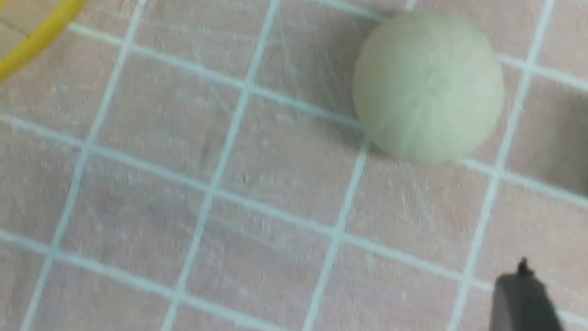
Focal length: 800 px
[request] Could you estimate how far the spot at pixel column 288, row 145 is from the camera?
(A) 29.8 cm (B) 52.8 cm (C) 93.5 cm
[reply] A
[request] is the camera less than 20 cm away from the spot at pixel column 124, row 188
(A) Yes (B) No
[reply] B
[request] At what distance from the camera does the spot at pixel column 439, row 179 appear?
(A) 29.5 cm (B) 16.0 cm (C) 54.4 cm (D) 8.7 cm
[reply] A
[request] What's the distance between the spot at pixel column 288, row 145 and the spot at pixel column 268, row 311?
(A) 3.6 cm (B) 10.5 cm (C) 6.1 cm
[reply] C
